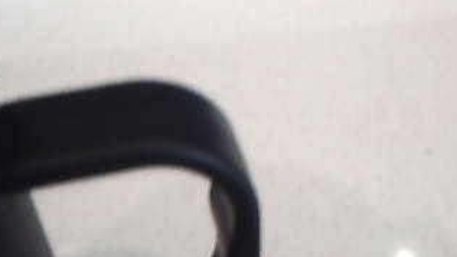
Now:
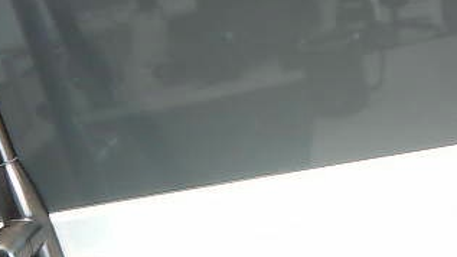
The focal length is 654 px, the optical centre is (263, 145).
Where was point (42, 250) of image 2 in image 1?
out of view
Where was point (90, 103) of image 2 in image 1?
out of view
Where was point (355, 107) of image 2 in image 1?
out of view
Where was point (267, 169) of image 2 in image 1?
out of view
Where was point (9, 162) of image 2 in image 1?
out of view
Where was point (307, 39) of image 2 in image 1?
out of view
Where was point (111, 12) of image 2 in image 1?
out of view
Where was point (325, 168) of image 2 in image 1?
out of view
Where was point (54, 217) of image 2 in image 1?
out of view
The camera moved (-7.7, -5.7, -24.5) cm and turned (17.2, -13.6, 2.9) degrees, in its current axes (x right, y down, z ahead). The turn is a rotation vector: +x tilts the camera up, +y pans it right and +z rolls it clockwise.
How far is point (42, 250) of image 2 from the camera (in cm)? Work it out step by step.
In image 1: out of view, so can't triangulate
Depth by eye: about 62.5 cm
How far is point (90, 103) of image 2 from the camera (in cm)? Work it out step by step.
In image 1: out of view, so can't triangulate
Depth by eye: about 66.0 cm
